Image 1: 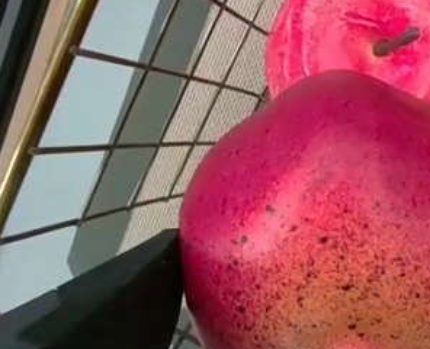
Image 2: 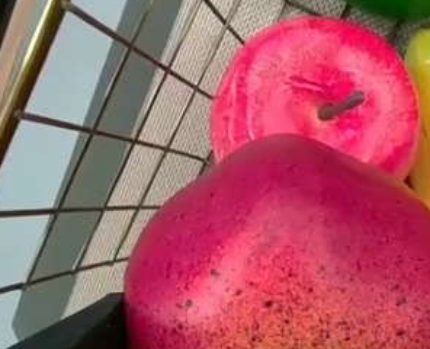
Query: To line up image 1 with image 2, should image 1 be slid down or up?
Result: down
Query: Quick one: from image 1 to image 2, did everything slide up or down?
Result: down
